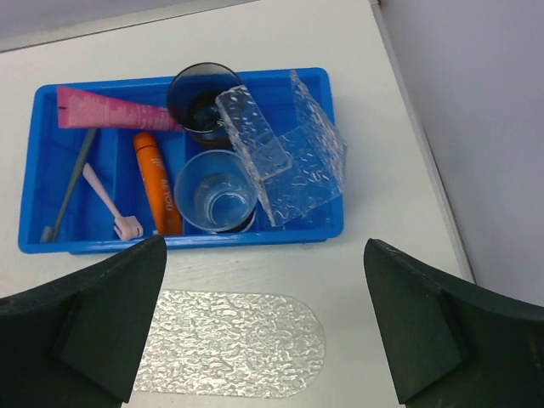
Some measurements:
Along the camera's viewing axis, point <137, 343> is 4.7 in out.
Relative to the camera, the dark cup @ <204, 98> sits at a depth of 15.5 in.
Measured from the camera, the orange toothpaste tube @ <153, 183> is 16.3 in away.
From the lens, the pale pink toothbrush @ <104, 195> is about 15.3 in away.
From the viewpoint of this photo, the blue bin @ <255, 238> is 13.6 in away.
